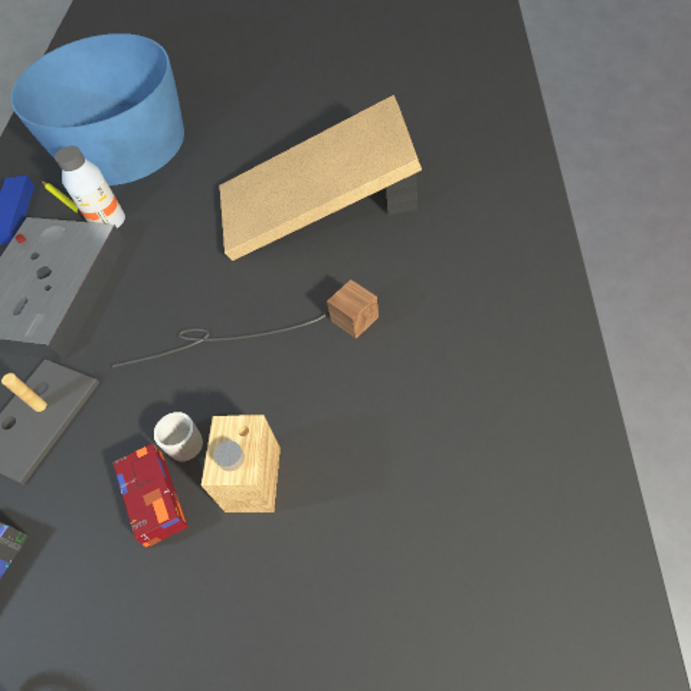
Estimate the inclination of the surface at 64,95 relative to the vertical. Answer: 9 deg
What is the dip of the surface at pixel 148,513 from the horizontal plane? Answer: 0 deg
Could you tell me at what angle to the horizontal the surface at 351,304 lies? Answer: 0 deg
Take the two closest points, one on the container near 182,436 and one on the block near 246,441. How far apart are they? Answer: 3cm
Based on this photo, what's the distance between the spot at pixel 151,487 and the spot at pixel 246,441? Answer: 11cm
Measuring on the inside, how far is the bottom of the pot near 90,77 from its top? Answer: 10cm
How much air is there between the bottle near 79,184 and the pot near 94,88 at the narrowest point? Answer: 3cm
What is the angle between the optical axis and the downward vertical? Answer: 34 deg
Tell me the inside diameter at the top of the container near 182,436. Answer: 3cm
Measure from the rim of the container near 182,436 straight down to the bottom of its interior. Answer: 3cm
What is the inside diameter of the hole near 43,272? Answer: 2cm
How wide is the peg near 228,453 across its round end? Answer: 2cm
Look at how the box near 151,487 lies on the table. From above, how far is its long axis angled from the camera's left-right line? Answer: 64 deg
